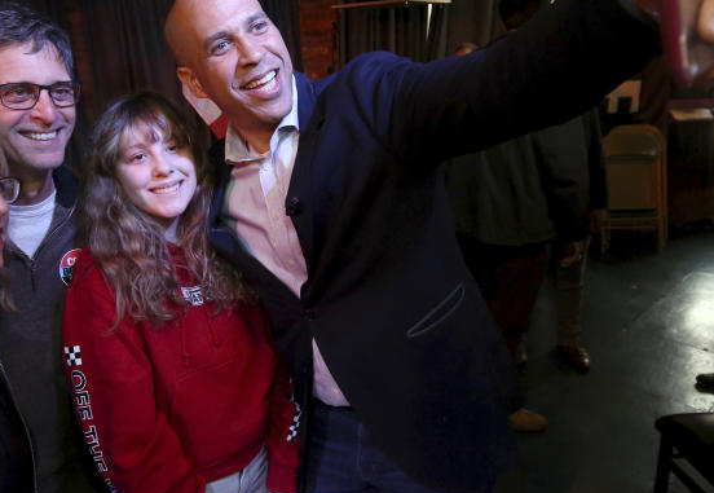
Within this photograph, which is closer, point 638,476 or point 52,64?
point 52,64

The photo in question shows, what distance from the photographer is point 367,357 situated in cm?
106

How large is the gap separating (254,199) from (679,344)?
2964mm

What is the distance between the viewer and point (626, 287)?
4.11 metres

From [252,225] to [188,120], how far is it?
292mm

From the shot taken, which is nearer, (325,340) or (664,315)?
(325,340)

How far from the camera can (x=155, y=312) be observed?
108 centimetres

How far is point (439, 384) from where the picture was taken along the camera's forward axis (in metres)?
1.11

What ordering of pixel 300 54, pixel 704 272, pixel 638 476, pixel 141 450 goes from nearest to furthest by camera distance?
1. pixel 141 450
2. pixel 638 476
3. pixel 704 272
4. pixel 300 54

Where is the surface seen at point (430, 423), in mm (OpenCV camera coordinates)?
(132, 331, 1119)

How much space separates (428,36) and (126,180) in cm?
438

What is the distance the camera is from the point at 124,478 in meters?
1.06

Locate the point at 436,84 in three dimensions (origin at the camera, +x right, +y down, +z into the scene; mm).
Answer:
(112, -235, 828)

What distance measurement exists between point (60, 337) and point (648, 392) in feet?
8.69

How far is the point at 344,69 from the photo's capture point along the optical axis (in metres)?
1.05

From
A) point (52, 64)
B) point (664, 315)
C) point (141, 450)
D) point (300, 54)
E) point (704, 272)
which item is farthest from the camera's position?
point (300, 54)

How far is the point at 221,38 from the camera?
1125 mm

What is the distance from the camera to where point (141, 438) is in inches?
41.2

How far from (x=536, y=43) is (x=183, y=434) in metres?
0.96

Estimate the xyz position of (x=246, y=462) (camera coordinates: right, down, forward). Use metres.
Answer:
(-0.25, 0.47, 1.26)

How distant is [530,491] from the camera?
2.26 meters

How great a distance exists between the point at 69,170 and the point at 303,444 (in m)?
0.88

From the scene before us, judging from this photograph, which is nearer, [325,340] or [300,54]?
[325,340]
